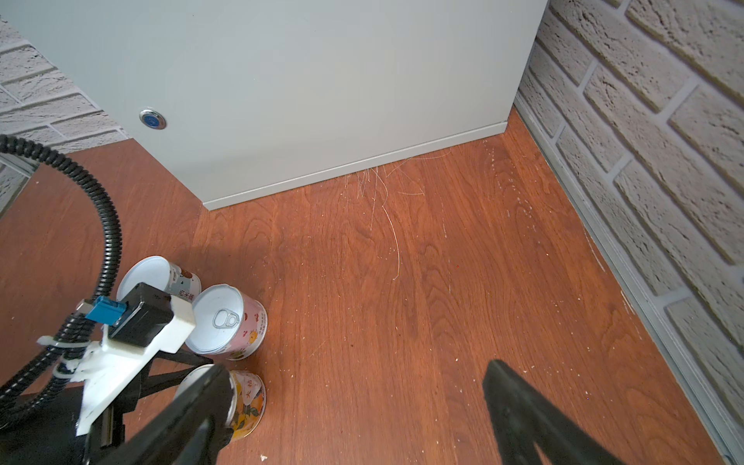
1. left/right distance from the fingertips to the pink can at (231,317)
left: 14.2cm
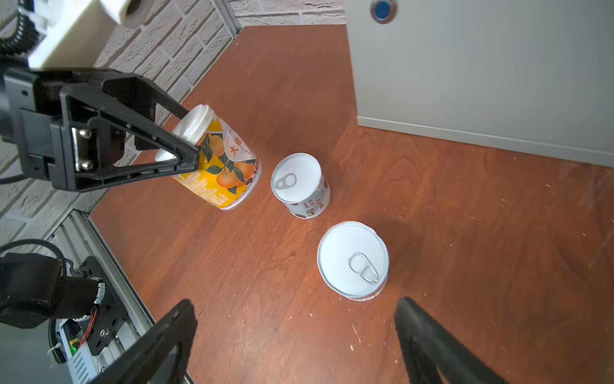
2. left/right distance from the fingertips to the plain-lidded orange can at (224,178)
left: 5.8cm
